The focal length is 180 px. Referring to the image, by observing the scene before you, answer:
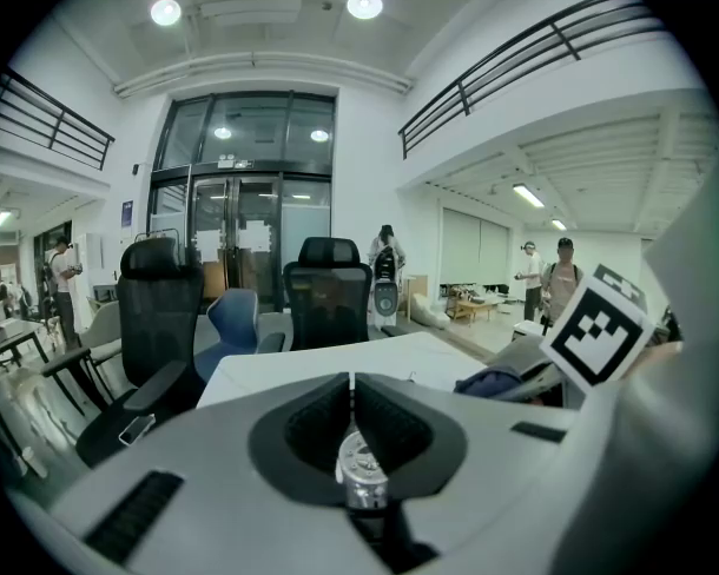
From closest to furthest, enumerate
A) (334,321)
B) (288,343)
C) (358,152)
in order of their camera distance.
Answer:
(334,321), (288,343), (358,152)

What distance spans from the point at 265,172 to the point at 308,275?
2.805 metres

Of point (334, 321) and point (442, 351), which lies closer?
point (442, 351)

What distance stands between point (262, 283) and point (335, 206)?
1837 millimetres

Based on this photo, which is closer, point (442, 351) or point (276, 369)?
point (276, 369)

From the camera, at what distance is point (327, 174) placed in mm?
2879

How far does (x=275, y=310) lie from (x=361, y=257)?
1833 millimetres

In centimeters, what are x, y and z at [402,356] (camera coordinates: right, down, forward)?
(12.8, 20.4, 50.0)

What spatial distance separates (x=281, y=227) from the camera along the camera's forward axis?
2.818 m

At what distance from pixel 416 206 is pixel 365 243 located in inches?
53.87

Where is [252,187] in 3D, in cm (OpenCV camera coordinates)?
(-181.5, -171.8, 252.2)

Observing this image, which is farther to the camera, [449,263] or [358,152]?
[449,263]

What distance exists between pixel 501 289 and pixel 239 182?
24.049ft

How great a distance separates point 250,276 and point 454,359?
3187 mm

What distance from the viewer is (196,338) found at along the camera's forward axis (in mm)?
1843

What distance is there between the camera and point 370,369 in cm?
43.7

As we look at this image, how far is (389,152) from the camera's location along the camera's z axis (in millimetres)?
2963

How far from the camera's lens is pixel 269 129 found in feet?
7.865

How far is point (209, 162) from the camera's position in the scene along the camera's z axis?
6.879ft

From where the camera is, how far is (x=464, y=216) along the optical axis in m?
3.940

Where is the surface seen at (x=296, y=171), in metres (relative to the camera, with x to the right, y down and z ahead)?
(-1.084, -2.032, 2.667)

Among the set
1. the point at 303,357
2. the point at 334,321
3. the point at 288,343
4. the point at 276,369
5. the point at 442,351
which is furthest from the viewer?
the point at 288,343

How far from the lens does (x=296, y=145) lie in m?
2.626
